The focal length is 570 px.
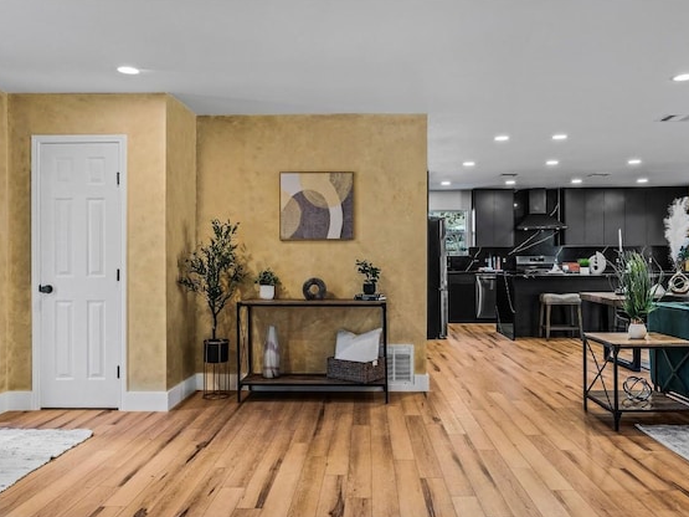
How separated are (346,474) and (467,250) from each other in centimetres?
792

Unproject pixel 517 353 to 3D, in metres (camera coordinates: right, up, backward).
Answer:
(2.11, -1.16, -6.92)

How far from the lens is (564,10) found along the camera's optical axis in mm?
2945

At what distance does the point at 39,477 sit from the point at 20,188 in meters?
2.37

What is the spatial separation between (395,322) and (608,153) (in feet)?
12.9

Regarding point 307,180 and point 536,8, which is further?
point 307,180

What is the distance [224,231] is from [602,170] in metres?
5.98

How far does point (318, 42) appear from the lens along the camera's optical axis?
3382mm

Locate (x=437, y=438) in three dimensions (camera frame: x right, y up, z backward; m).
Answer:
(0.60, -1.16, -3.67)

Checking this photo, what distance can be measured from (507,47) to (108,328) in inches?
137

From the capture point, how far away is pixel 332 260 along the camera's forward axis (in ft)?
16.5

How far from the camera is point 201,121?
16.7 feet

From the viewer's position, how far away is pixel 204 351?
481 cm

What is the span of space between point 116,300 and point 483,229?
7.26 meters

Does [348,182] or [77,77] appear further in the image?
[348,182]

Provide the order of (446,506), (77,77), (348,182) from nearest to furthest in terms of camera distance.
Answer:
(446,506), (77,77), (348,182)

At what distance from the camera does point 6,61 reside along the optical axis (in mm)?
3729

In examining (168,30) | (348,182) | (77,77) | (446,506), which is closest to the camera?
(446,506)

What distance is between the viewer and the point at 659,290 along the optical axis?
554 cm

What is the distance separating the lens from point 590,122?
5409mm

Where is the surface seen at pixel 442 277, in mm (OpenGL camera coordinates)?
(1421, -278, -8197)

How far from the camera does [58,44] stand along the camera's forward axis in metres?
3.43

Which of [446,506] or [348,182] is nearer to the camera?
[446,506]
